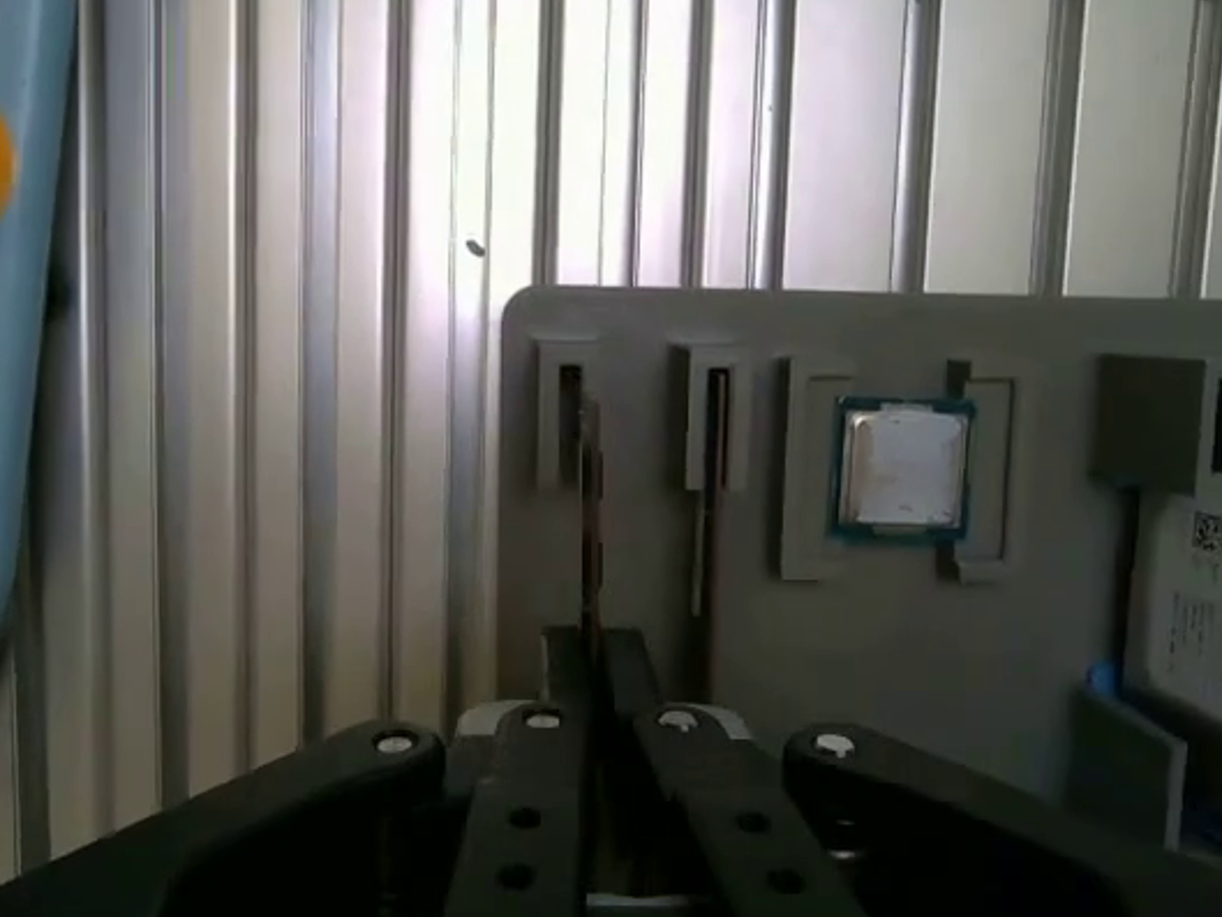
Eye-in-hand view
What's the minimum gripper opening that fits around the silver processor chip?
Answer:
~3.2 cm
Distance of the silver processor chip from the lens?
Answer:
~23.3 cm
